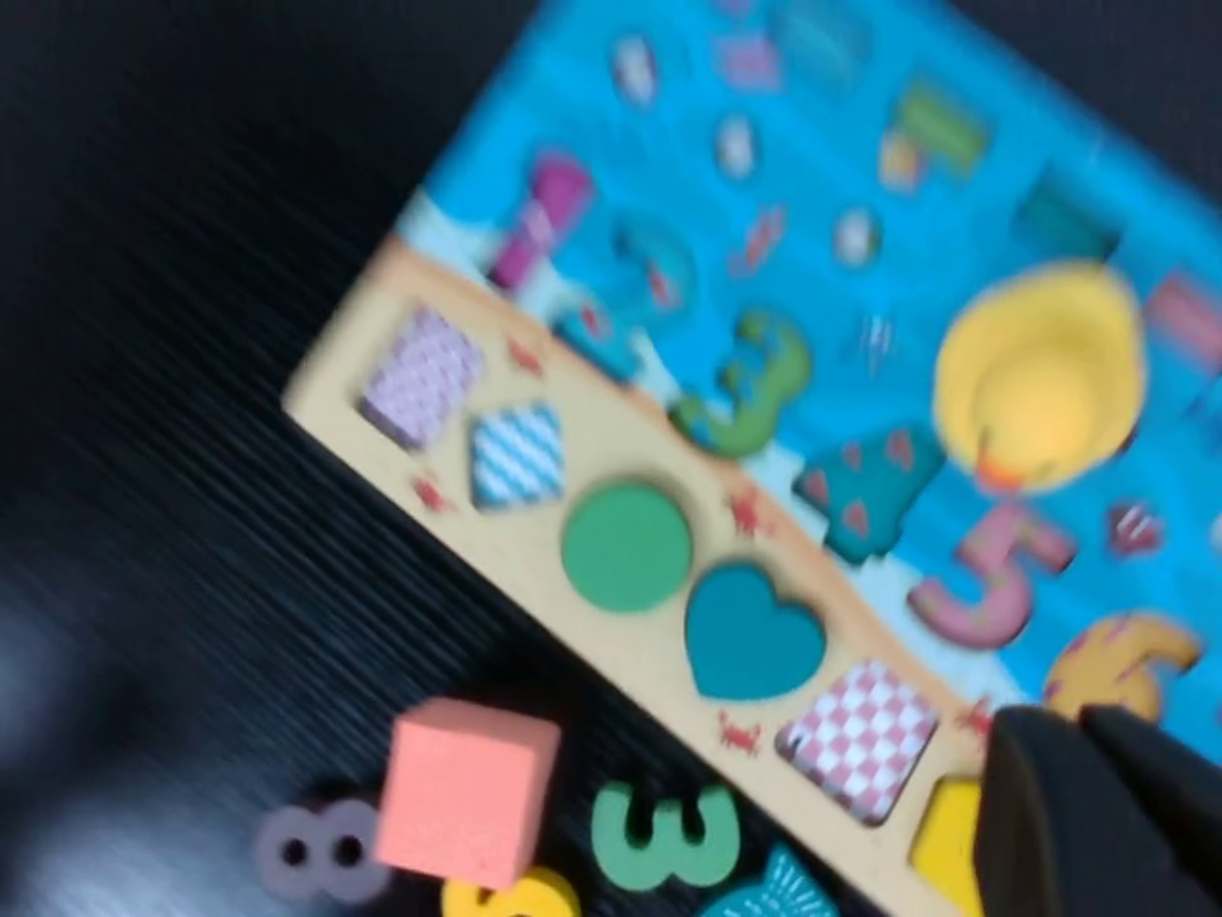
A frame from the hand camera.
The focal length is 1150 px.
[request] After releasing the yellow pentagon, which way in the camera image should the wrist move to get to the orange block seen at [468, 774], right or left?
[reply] left
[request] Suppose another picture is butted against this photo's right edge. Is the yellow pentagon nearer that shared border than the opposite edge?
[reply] yes
